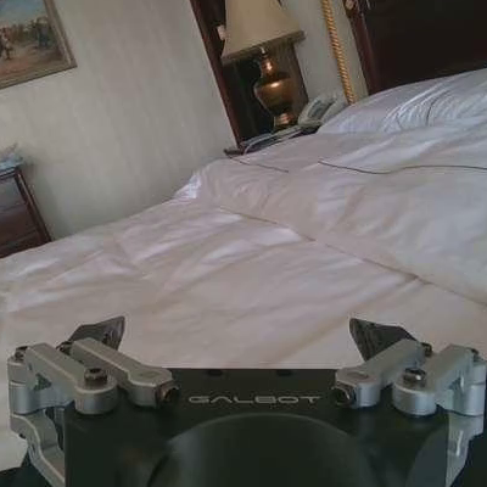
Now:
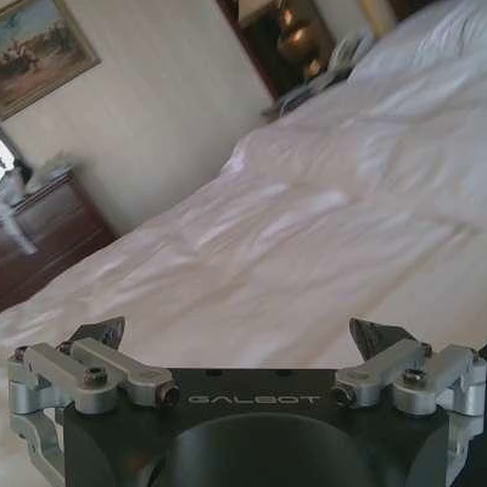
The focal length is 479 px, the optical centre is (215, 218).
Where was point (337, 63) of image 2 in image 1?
[306, 120]
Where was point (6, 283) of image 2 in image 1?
out of view
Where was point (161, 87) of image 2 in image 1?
[131, 105]
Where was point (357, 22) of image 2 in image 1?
[332, 86]
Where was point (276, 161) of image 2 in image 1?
[234, 192]
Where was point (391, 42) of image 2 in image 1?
[362, 107]
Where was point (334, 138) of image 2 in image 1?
[296, 177]
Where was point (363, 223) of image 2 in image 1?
[313, 261]
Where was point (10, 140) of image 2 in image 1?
out of view
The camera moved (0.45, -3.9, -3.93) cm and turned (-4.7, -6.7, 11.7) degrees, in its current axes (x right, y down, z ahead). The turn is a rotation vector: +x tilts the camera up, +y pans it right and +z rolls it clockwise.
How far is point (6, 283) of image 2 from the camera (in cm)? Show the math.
Same point in image 1: out of view, so can't triangulate
Estimated depth ≈ 297.4 cm
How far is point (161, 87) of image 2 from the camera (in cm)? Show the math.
Same point in image 1: (131, 105)
Lens distortion: small
Without the rotation = (131, 105) rotated by (4.7, 6.7, -11.7) degrees = (161, 79)
Shift in y = 79 - 87 = -8 px, too small to triangulate
Estimated depth ≈ 355.2 cm
